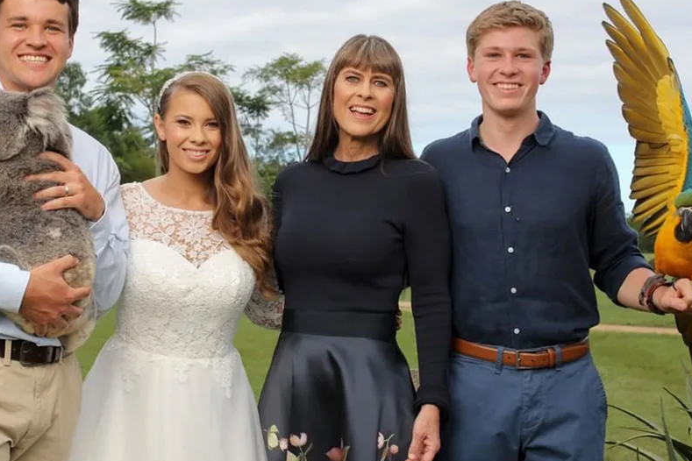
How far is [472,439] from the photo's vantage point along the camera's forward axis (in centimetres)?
317

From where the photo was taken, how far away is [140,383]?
3.46 meters

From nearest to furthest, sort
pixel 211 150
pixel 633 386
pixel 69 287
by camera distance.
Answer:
1. pixel 69 287
2. pixel 211 150
3. pixel 633 386

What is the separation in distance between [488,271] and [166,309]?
125 centimetres

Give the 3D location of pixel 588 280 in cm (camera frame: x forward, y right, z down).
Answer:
(332, 90, 19)

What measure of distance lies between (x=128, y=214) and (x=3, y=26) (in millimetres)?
861

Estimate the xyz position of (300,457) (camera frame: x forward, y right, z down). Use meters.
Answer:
(3.25, -0.17, 0.84)

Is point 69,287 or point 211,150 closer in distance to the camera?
point 69,287

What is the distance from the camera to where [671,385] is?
11.3 m

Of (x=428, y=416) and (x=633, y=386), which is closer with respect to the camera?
(x=428, y=416)

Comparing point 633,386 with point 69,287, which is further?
point 633,386

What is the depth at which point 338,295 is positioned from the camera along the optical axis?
3280 millimetres

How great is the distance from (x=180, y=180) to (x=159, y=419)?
3.21 ft

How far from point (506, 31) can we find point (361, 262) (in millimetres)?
980

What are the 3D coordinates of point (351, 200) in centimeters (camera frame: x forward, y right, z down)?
(333, 2, -11)

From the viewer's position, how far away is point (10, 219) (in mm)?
3044

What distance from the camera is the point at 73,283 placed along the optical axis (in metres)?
3.11

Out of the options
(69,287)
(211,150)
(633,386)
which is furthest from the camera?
(633,386)

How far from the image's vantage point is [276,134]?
39.3 meters

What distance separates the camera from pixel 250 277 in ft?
11.6

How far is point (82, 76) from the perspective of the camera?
47.1 metres

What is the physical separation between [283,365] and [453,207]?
861 millimetres

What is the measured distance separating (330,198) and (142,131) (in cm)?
3272
